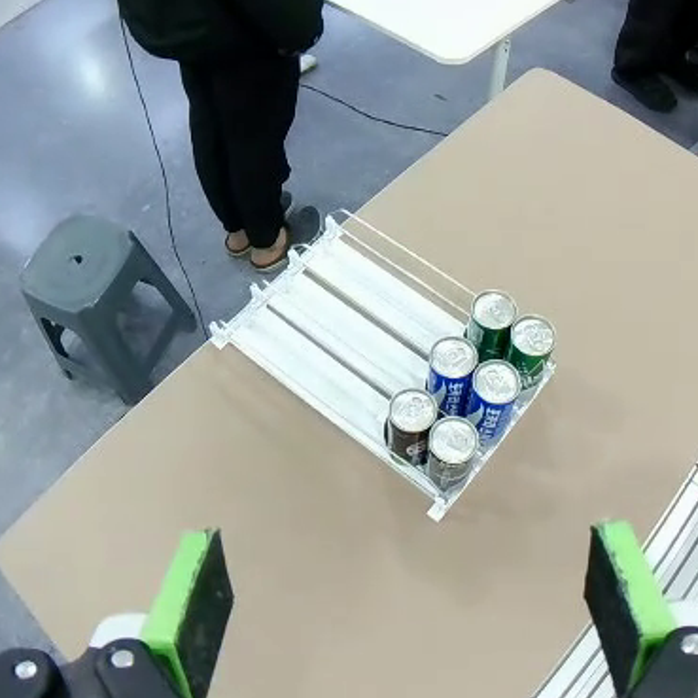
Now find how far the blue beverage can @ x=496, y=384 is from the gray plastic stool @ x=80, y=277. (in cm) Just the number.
117.3
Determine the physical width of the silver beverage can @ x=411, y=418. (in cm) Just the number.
4.7
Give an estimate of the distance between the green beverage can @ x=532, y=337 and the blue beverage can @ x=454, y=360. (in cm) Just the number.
9.1
